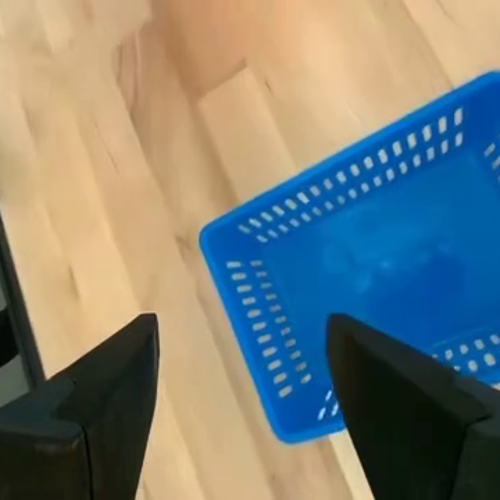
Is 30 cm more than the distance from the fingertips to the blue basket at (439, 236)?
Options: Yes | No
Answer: Yes
